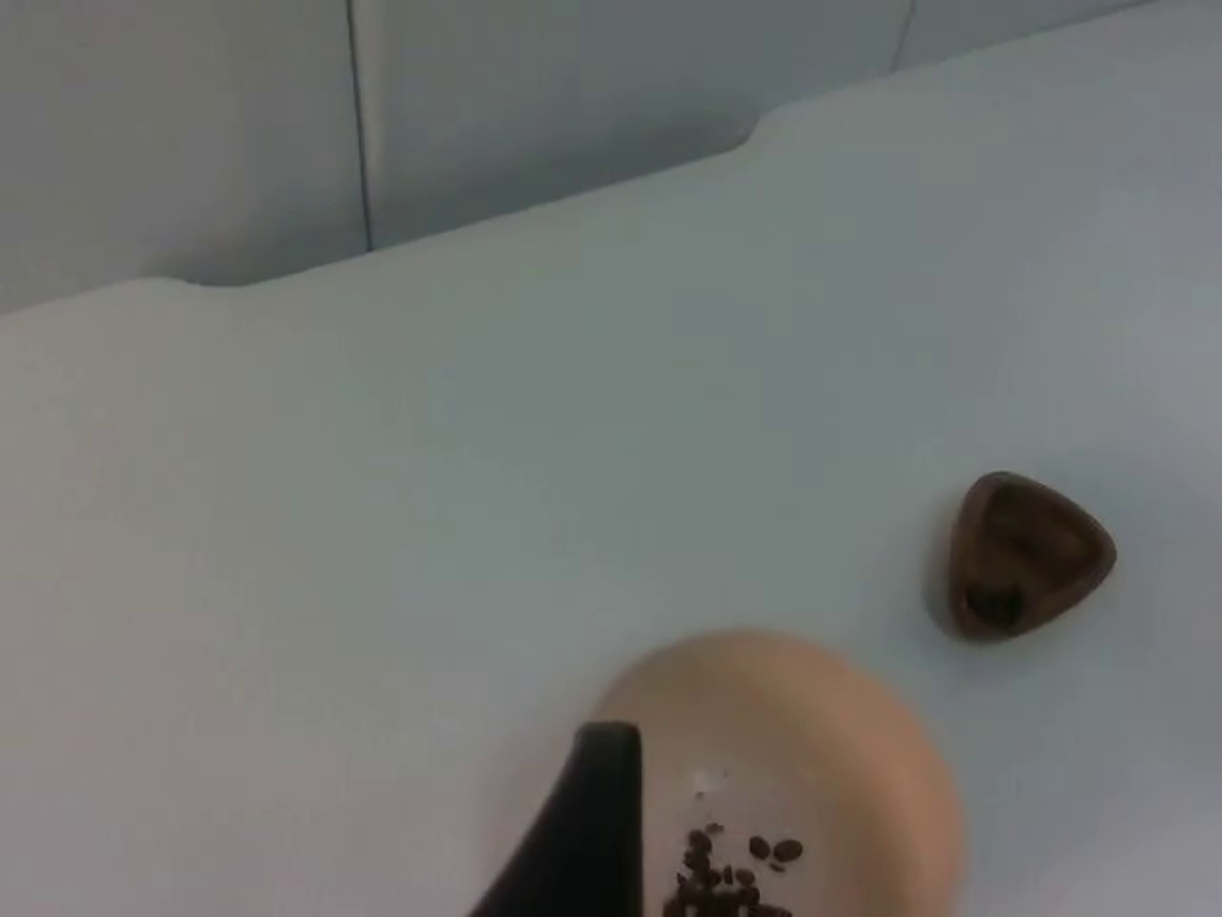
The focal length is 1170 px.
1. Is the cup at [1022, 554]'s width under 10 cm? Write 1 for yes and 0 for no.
1
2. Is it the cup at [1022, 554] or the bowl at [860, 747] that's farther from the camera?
The cup
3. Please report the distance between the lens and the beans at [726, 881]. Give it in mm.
474 mm
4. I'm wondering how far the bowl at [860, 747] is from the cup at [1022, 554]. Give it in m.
0.170 m
